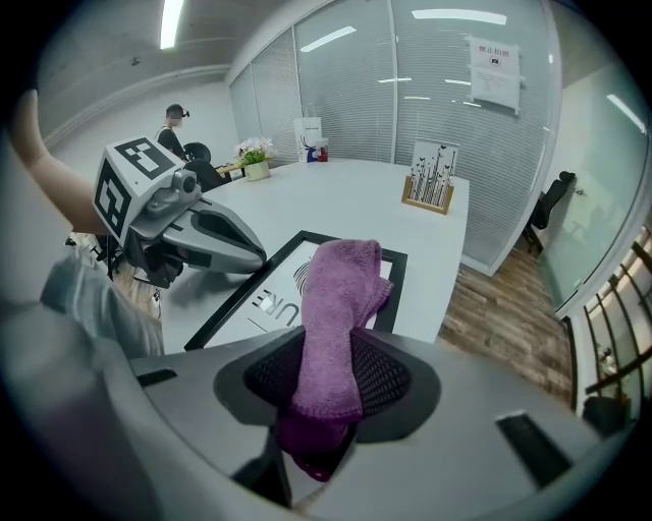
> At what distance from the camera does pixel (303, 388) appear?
0.080m
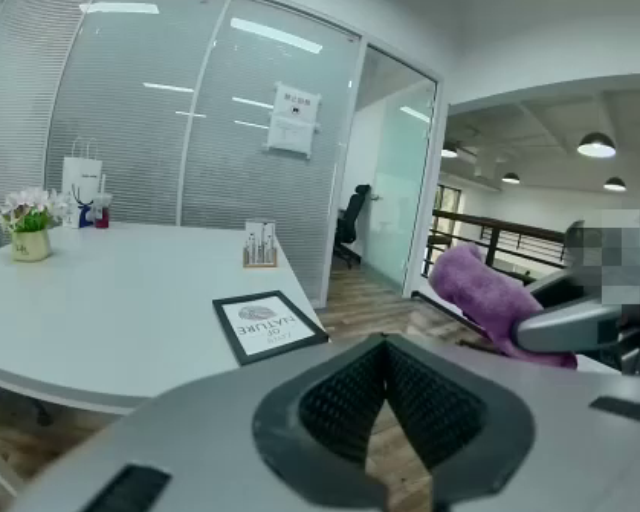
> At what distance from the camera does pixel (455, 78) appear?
1.724m
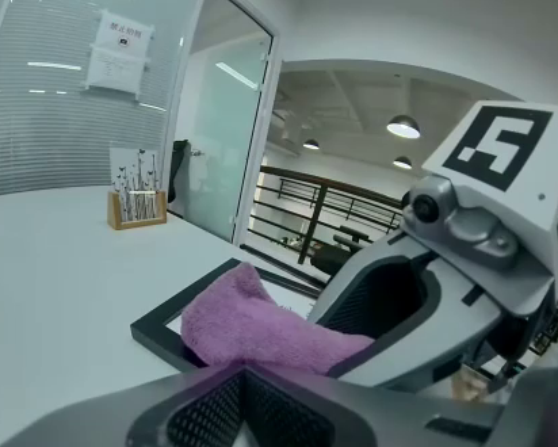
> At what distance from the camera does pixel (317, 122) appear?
4.030m
